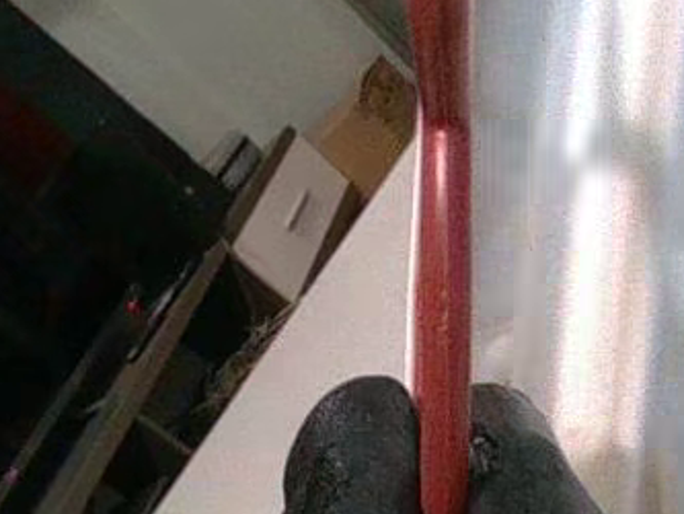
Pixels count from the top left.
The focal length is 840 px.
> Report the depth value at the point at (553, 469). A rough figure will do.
3 inches
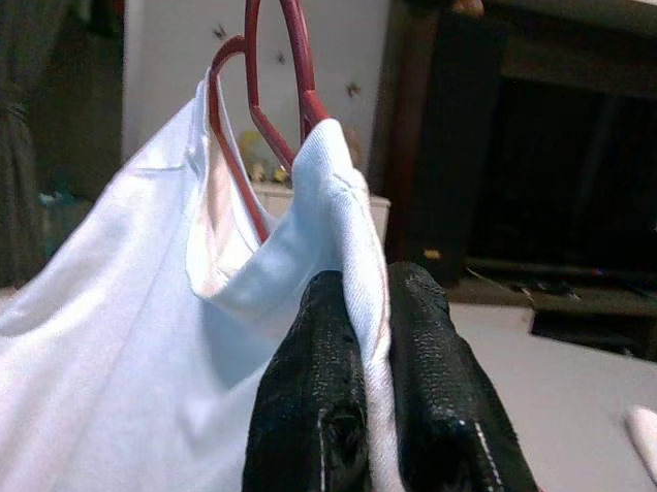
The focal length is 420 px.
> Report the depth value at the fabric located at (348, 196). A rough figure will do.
3 inches
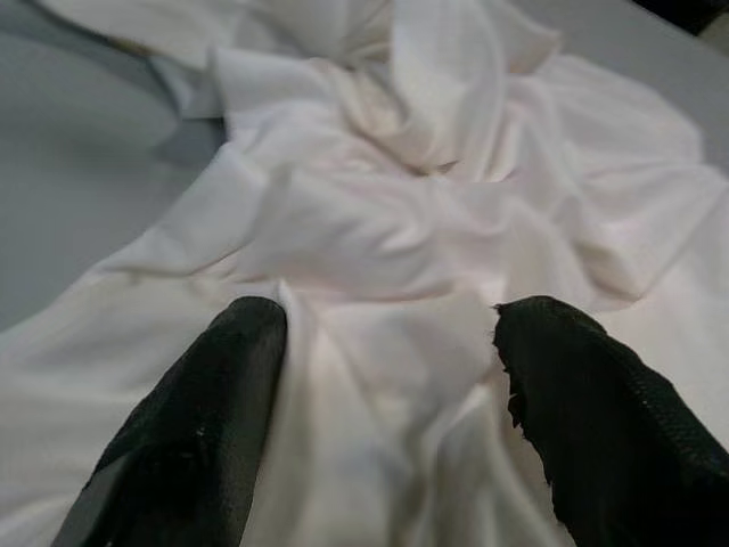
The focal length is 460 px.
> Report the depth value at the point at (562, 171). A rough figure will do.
7 inches
